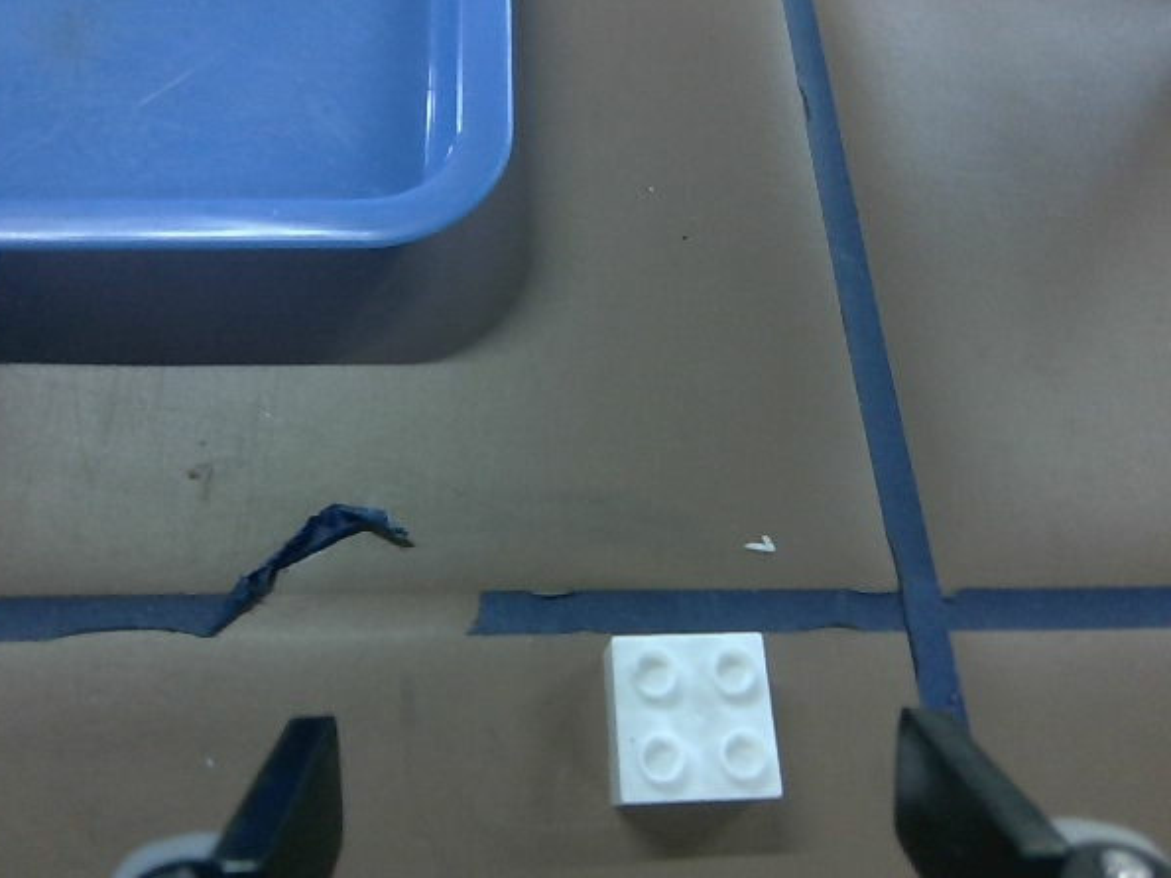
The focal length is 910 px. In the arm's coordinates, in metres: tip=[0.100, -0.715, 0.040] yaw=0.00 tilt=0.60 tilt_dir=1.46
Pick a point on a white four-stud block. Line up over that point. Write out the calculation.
White four-stud block: pixel (687, 695)
Spot straight below the gripper: (592, 767)
Error right in the picture ≈ 0.018 m
Error up in the picture ≈ 0.011 m
Picture right, in the arm's axes = (cos(yaw), sin(yaw)) = (cos(0.00), sin(0.00)) = (1.000, 0.000)
Picture up, in the arm's axes = (-sin(yaw), cos(yaw)) = (0.000, 1.000)
Move = error right × picture right + error up × picture up = 0.018 × (1.000, 0.000) + 0.011 × (0.000, 1.000) = (0.018, 0.011) m
Target = tip + move = (0.100, -0.715) + (0.018, 0.011) = (0.118, -0.704) m
Distance to move = √(0.018² + 0.011²) = 0.021 m
Lined up before moving (within 0.02 m)? 0.021 ≥ 0.02, so no
